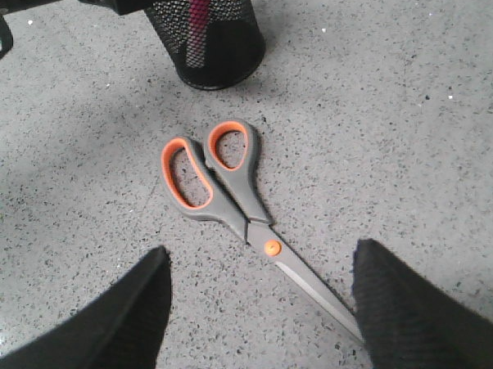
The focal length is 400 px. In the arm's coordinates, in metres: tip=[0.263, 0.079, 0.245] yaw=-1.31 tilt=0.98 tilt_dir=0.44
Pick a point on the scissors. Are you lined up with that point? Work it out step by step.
Scissors: at (233, 204)
Spot straight below the gripper: (329, 349)
Error right in the image ≈ -0.052 m
Error up in the image ≈ 0.091 m
Image right, in the arm's axes = (cos(yaw), sin(yaw)) = (cos(-1.31), sin(-1.31)) = (0.258, -0.966)
Image up, in the arm's axes = (-sin(yaw), cos(yaw)) = (0.966, 0.258)
Move = error right * image right + error up * image up = -0.052 * (0.258, -0.966) + 0.091 * (0.966, 0.258) = (0.074, 0.074) m
New position = tip + move = (0.263, 0.079) + (0.074, 0.074) = (0.337, 0.153) m
Distance to move = sqrt(0.074^2 + 0.074^2) = 0.105 m
Lined up (within 0.02 m)? 0.105 >= 0.02, so no
